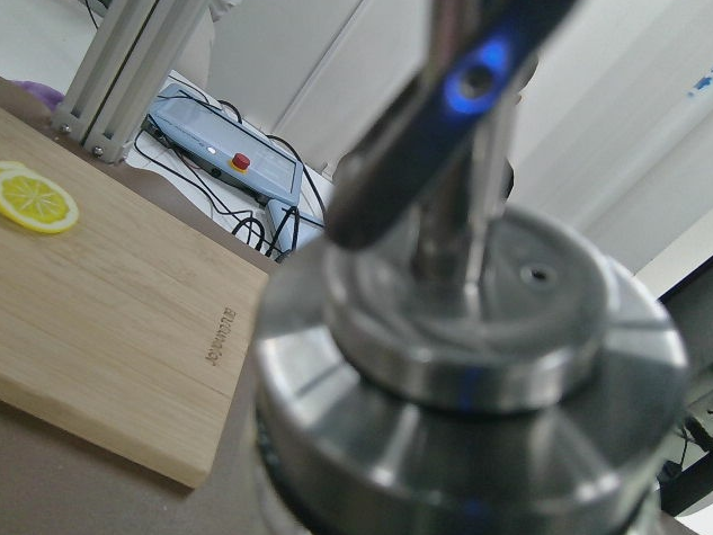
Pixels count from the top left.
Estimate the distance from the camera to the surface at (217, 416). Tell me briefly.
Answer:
It's roughly 34 cm from the lens.
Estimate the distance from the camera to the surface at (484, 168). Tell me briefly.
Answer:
It's roughly 10 cm from the lens.
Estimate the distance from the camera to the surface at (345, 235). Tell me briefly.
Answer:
It's roughly 10 cm from the lens.
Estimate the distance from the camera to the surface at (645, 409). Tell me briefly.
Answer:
It's roughly 10 cm from the lens.
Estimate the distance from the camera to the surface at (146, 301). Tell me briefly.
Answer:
It's roughly 38 cm from the lens.
